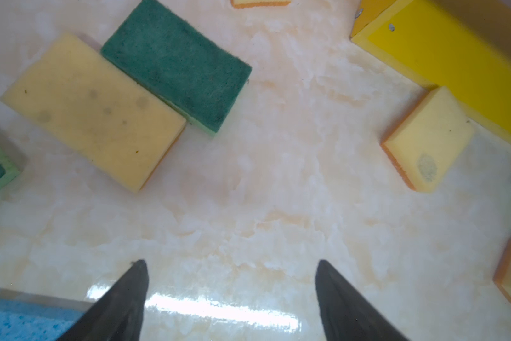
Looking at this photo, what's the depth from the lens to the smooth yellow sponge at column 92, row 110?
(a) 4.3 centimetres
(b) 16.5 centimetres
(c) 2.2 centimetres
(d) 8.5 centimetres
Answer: (b) 16.5 centimetres
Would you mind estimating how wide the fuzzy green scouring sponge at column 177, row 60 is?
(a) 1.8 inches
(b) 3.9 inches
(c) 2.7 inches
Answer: (c) 2.7 inches
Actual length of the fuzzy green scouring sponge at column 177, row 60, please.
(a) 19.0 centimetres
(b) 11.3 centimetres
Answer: (b) 11.3 centimetres
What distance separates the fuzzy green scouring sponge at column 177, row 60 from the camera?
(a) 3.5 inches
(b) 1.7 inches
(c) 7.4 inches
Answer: (c) 7.4 inches
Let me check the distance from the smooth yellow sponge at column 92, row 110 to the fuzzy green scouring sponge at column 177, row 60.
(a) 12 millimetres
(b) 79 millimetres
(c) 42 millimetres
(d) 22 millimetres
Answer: (b) 79 millimetres
